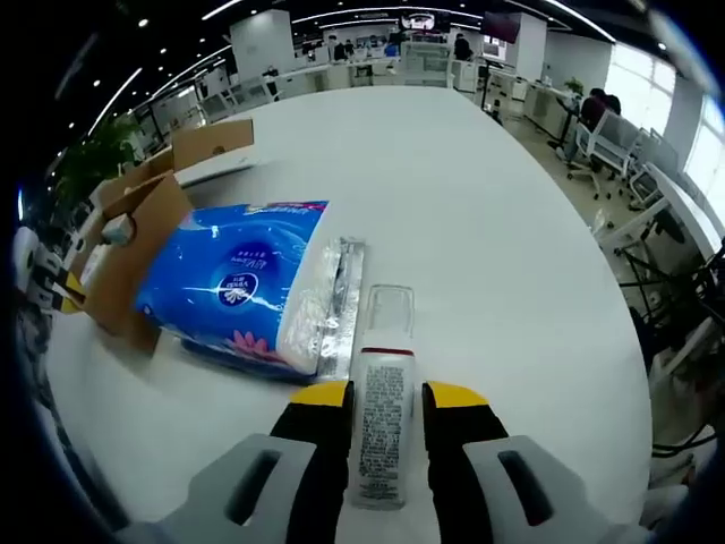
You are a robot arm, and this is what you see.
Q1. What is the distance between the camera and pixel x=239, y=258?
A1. 10.9 centimeters

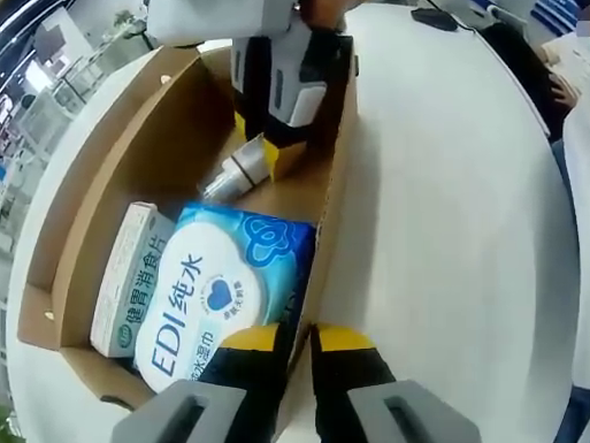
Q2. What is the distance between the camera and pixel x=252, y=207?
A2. 20.5 centimeters

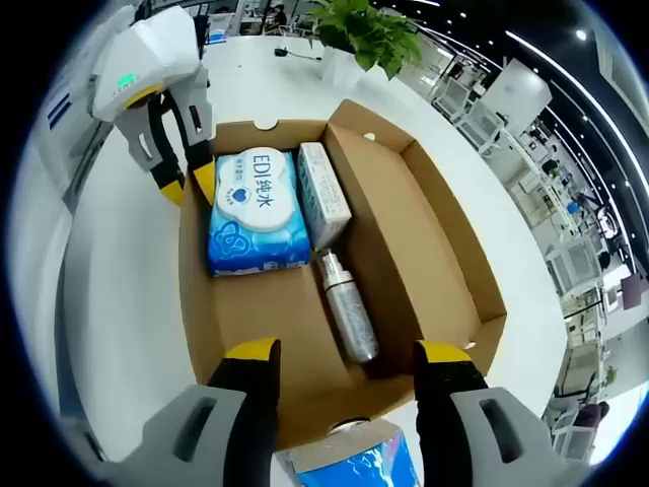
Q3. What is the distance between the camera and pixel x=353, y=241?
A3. 20.9 centimeters

